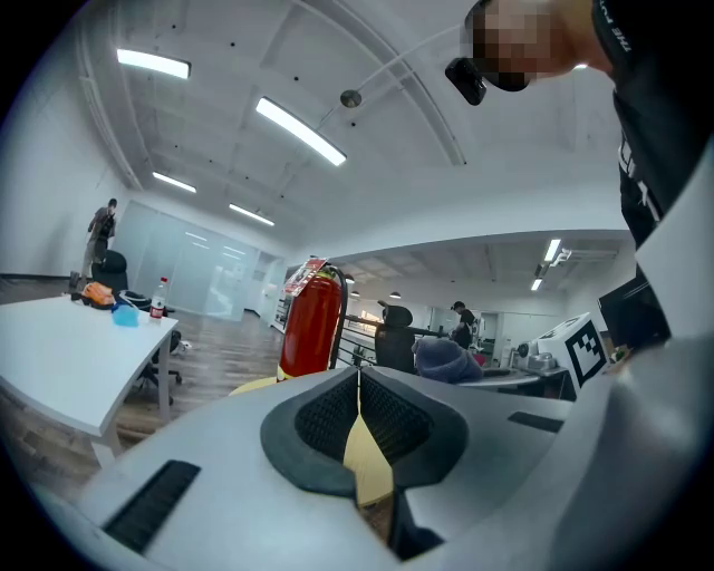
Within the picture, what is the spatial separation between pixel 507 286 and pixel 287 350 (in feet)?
22.241

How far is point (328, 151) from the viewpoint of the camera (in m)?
1.719

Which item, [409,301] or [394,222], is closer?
[394,222]

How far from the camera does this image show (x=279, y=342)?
3.622 m

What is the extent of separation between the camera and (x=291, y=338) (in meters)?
0.393

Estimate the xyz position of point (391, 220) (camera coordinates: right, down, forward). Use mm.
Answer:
(562, -1118, 2756)

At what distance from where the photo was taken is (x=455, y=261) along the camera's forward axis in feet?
15.401

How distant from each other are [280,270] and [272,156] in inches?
130.76

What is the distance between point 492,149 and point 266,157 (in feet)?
13.727

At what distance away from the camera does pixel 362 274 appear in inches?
229.87

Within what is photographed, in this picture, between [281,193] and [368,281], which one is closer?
[281,193]

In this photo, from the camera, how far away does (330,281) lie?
423mm

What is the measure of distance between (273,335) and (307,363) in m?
4.530

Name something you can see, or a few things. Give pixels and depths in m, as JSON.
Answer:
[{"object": "red extinguisher", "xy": [310, 322], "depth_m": 0.393}]

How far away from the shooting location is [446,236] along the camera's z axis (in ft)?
6.579

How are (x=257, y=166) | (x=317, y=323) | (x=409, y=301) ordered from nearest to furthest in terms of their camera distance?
(x=317, y=323) < (x=257, y=166) < (x=409, y=301)

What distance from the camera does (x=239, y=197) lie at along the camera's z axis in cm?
407.3

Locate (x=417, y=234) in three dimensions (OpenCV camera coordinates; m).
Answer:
(0.865, -0.736, 2.320)
